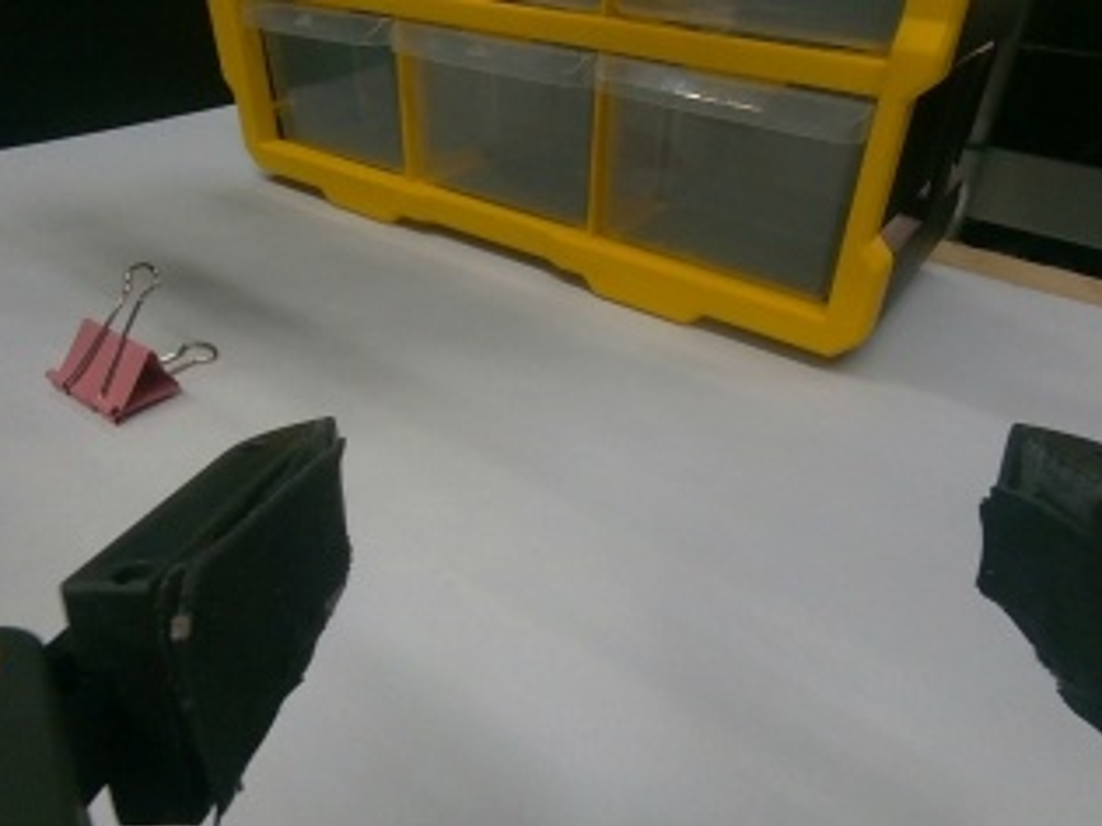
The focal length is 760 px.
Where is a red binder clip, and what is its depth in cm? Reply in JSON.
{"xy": [110, 376], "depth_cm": 27.4}
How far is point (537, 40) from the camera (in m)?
0.33
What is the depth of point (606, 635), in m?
0.20
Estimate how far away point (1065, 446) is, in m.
0.07
